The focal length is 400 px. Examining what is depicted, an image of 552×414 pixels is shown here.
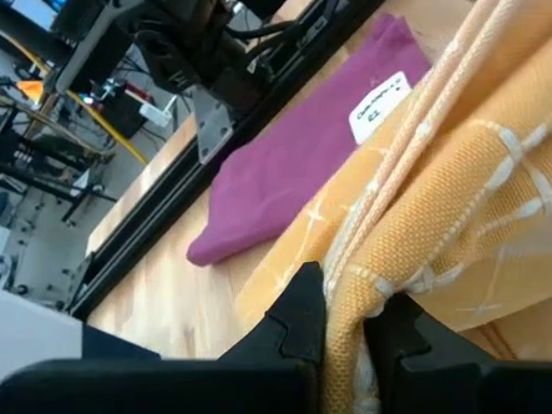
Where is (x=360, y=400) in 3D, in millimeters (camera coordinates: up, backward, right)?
(-35, -71, 15)

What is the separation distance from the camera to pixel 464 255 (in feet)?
0.275

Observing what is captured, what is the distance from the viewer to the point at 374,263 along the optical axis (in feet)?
0.251

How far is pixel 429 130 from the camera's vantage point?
0.082 m

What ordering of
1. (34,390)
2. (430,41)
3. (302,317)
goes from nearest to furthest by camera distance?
(34,390) → (302,317) → (430,41)

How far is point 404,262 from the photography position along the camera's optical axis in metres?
0.076

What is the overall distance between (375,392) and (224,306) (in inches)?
10.94

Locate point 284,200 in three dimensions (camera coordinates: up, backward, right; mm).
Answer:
(5, -315, 7)

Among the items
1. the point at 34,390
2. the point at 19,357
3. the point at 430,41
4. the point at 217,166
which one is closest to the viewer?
the point at 34,390

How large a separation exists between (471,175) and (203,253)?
316 mm

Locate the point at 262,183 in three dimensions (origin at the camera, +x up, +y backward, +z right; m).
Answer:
(0.020, -0.352, -0.011)

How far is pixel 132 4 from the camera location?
0.325m

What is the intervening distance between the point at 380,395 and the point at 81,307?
0.550 meters

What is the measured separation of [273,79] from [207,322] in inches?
9.24

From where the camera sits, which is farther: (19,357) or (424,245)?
(19,357)

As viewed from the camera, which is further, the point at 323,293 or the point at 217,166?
the point at 217,166

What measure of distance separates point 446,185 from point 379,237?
17 mm

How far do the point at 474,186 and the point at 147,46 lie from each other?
0.336 meters

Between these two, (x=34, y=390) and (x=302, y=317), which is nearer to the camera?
(x=34, y=390)

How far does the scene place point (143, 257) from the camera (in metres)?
0.508

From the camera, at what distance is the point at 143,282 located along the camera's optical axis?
47.9cm

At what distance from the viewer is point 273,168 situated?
0.350 metres

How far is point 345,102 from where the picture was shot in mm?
325
